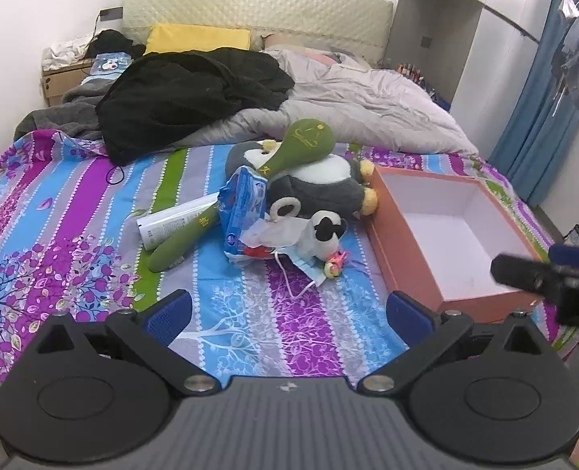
- distance camera point 457,51
(in cm)
- 160.5cm
- Give me the range from the camera to point 260,128. (in cm)
- 75.4cm
- Of point 362,81 and point 186,192, is the latter farther from the camera?
- no
- Tell me how far into the scene point 345,303 sits, measured from the camera. (in cm)
- 48.3cm
- Identify the one closer to the camera: point 436,113 or point 393,217.
- point 393,217
